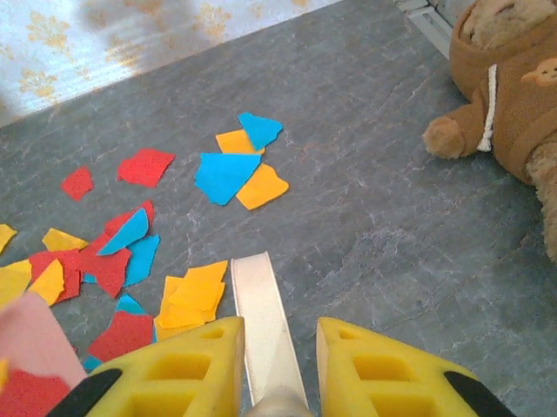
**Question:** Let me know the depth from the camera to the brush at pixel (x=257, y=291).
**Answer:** About 168mm.

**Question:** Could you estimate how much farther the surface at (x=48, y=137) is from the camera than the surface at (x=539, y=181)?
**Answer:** About 244mm.

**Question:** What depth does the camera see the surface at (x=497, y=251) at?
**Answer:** About 294mm.

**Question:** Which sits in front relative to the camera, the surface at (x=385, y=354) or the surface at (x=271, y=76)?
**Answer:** The surface at (x=385, y=354).

